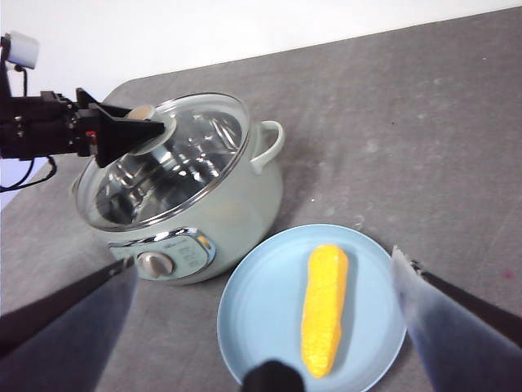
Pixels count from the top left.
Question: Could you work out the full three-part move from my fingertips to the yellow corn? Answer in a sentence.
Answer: The yellow corn is 5.6 cm right, 15.5 cm down and 17.5 cm forward.

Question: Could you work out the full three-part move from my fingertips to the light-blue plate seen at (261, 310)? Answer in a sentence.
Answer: The light-blue plate is 0.6 cm left, 19.7 cm down and 22.1 cm forward.

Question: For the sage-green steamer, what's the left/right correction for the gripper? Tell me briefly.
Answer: For the sage-green steamer: 3.3 cm left.

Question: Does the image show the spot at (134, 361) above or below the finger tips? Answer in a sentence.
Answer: In the image, the spot at (134, 361) is below the finger tips.

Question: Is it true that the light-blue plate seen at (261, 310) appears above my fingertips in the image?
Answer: No.

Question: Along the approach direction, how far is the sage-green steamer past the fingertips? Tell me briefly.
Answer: 26.1 cm in the pointing direction.

